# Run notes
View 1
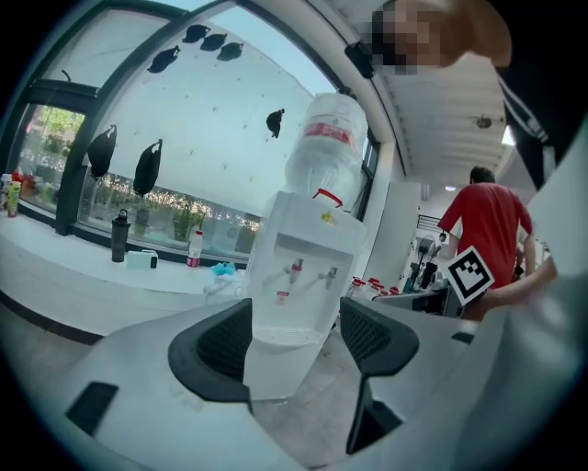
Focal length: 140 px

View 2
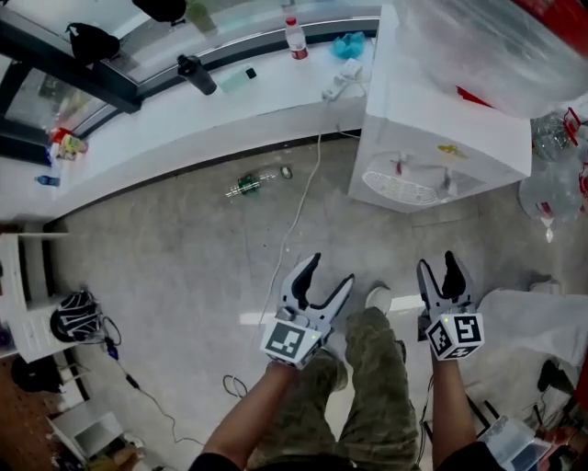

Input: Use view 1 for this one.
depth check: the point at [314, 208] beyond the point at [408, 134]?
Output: No
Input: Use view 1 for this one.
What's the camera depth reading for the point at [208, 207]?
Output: 0.736 m
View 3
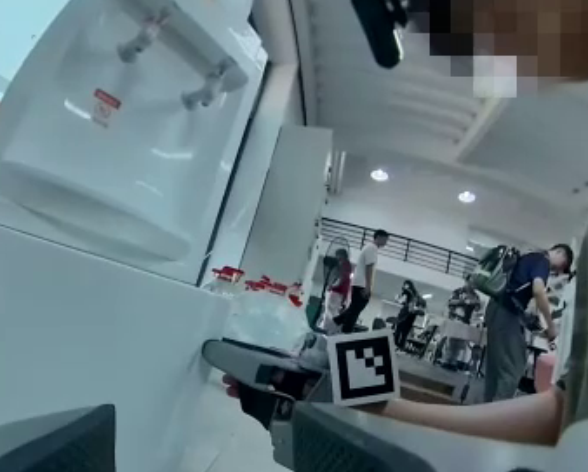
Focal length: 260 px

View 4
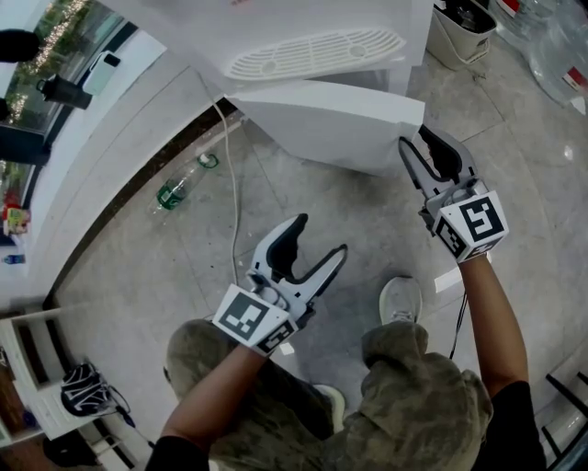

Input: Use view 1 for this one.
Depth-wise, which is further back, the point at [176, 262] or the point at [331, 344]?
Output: The point at [331, 344]
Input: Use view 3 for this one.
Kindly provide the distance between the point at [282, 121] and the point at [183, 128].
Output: 2.063 m
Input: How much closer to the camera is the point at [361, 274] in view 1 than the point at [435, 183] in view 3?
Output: 3.801 m
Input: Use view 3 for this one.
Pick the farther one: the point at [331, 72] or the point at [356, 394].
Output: The point at [331, 72]
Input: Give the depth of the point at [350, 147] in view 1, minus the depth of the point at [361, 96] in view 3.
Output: -2.649 m
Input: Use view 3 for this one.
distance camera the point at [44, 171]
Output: 0.159 m
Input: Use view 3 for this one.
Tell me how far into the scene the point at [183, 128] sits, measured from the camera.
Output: 0.345 m
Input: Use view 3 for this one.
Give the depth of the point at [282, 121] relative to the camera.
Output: 2.240 m
